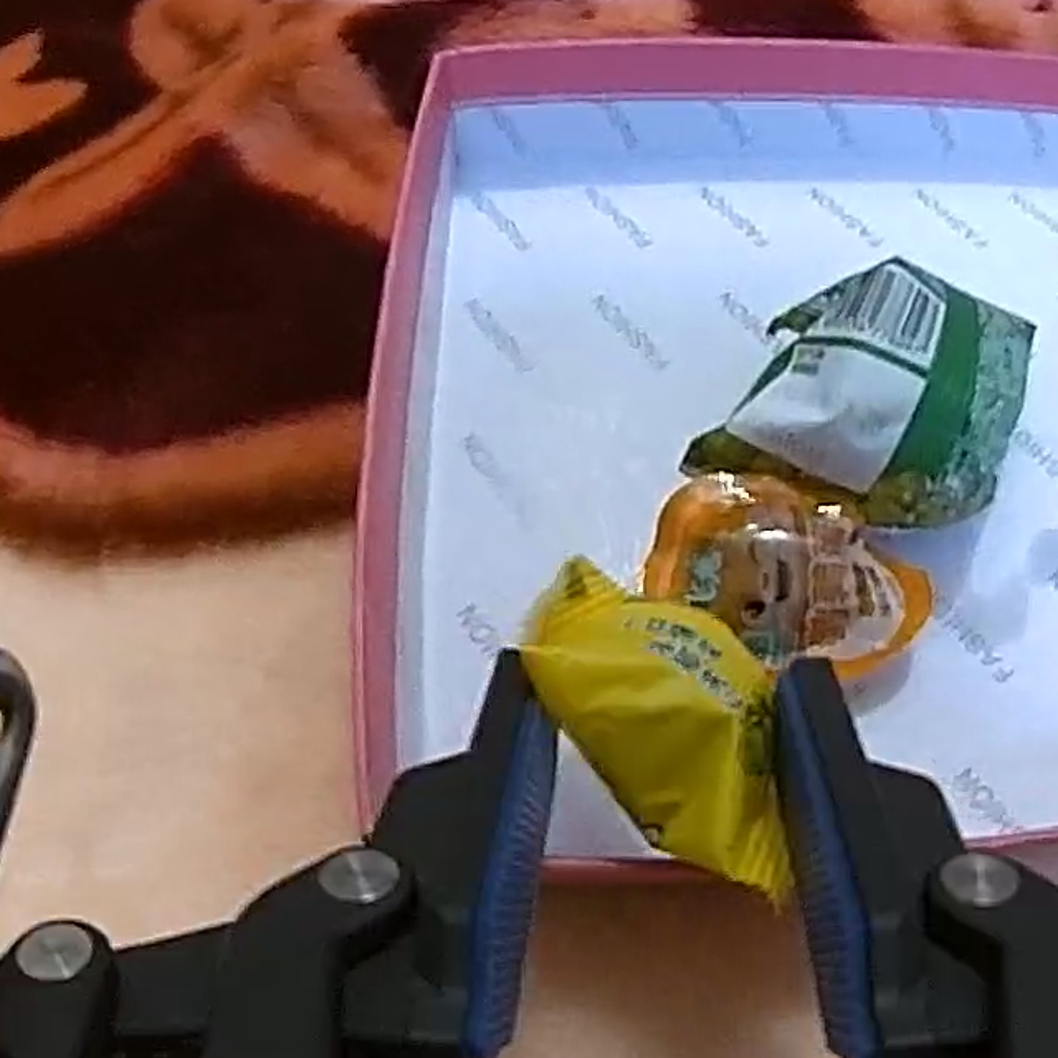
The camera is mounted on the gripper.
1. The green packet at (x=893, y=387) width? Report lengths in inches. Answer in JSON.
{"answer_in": 1.7}
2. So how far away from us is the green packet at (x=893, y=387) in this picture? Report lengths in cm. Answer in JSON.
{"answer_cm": 16.0}
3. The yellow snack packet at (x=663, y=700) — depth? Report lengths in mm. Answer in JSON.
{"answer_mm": 106}
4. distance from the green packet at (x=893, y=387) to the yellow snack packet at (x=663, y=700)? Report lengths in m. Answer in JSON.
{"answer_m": 0.075}
